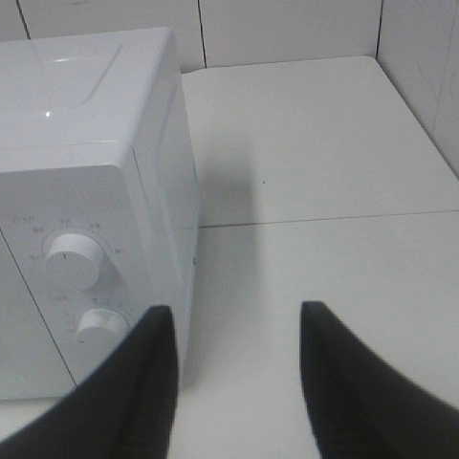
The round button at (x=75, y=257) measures 3.4 centimeters across.
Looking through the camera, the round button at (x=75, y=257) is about 31.1 centimeters away.
